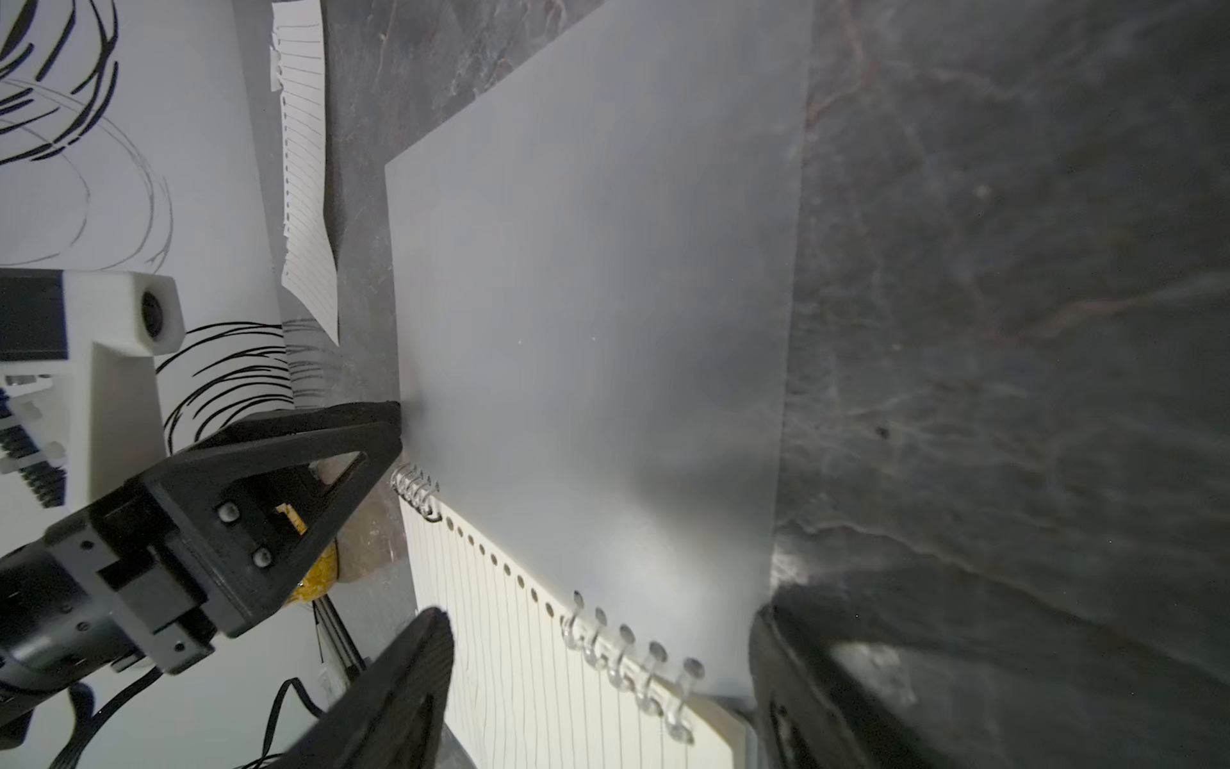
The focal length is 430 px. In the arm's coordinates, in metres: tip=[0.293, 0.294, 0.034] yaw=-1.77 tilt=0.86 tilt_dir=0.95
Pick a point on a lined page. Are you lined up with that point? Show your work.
Lined page: pixel (309, 270)
Where the gripper would land if lowered straight down: (675, 579)
Error right in the image ≈ -0.376 m
Error up in the image ≈ 0.095 m
Image right, in the arm's axes = (cos(yaw), sin(yaw)) = (cos(-1.77), sin(-1.77)) = (-0.198, -0.980)
Image up, in the arm's axes = (-sin(yaw), cos(yaw)) = (0.980, -0.198)
Move = error right × image right + error up × image up = -0.376 × (-0.198, -0.980) + 0.095 × (0.980, -0.198) = (0.168, 0.350) m
Goal = tip + move = (0.293, 0.294) + (0.168, 0.350) = (0.461, 0.644) m
Length of the move = √(0.168² + 0.350²) = 0.388 m
Lined up (within 0.02 m)? 0.388 ≥ 0.02, so no
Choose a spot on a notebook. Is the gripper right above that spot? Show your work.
Notebook: pixel (553, 700)
Where the gripper would land if lowered straight down: (675, 579)
Error right in the image ≈ -0.054 m
Error up in the image ≈ -0.071 m
Image right, in the arm's axes = (cos(yaw), sin(yaw)) = (cos(-1.77), sin(-1.77)) = (-0.198, -0.980)
Image up, in the arm's axes = (-sin(yaw), cos(yaw)) = (0.980, -0.198)
Move = error right × image right + error up × image up = -0.054 × (-0.198, -0.980) + (-0.071) × (0.980, -0.198) = (-0.059, 0.067) m
Goal = tip + move = (0.293, 0.294) + (-0.059, 0.067) = (0.234, 0.361) m
Length of the move = √((-0.059)² + 0.067²) = 0.089 m
Lined up (within 0.02 m)? 0.089 ≥ 0.02, so no
